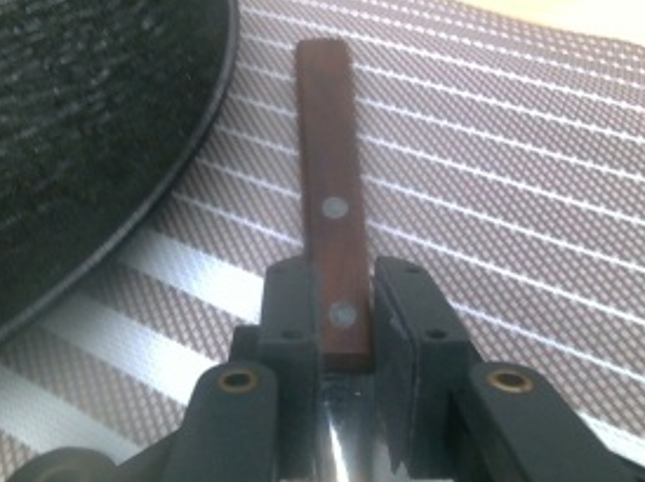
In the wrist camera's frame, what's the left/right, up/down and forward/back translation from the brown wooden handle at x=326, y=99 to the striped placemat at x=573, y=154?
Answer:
6.4 centimeters right, 1.4 centimeters down and 0.1 centimeters forward
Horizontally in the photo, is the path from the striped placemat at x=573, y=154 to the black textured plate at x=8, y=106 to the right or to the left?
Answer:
Left
